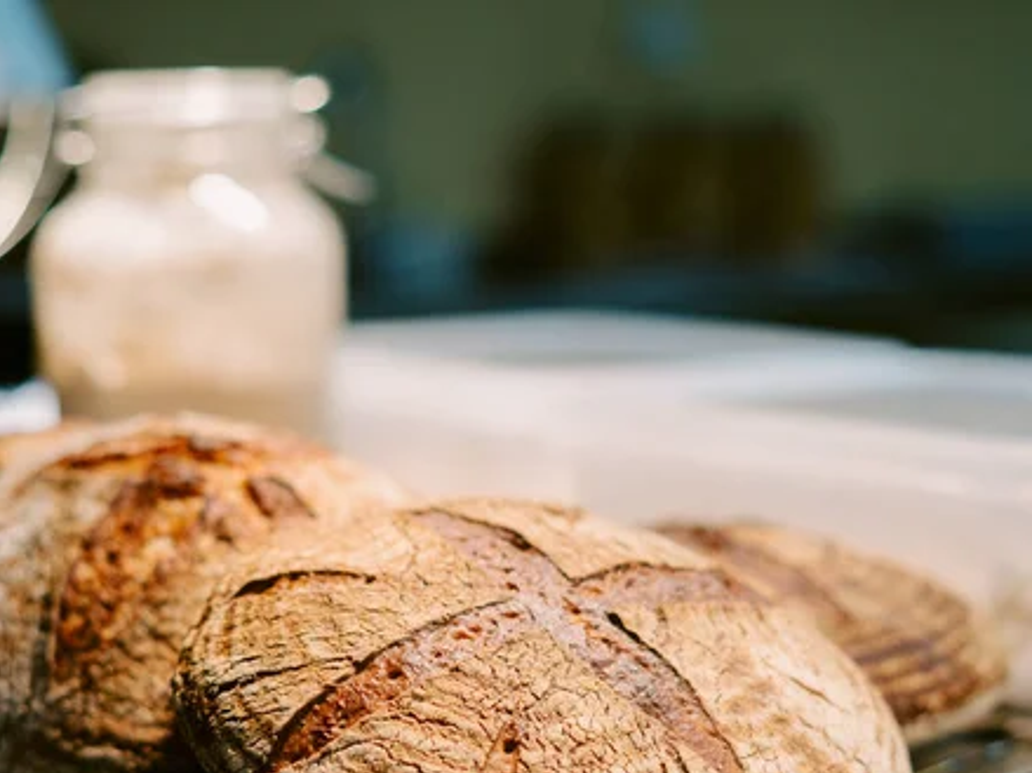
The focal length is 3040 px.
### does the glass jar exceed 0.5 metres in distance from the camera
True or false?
true

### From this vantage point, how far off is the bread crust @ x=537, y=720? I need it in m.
0.928 metres

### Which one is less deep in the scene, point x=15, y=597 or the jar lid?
point x=15, y=597

